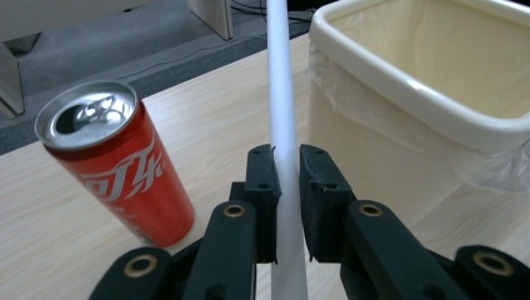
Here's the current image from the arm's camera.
grip width for the red soda can (centimeters) = 5.4
point-to-point distance the white stick at (288, 273)–the red soda can at (94, 128) (centimeters) = 12.5
est. length of the red soda can (centimeters) = 14.3
